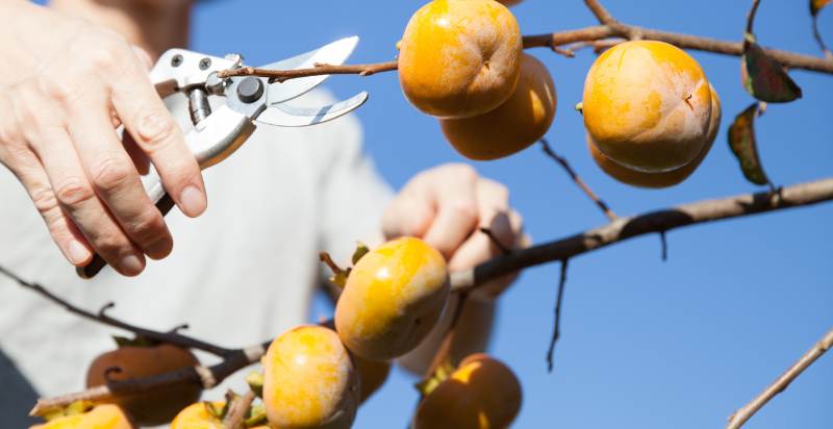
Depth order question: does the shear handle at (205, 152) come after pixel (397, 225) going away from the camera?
no
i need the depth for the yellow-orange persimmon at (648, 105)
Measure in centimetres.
64.4 cm
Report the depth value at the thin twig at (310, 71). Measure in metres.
0.684 m
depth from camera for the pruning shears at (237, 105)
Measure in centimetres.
75.9 cm
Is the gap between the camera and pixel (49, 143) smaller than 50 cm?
no
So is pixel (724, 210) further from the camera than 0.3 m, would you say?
yes
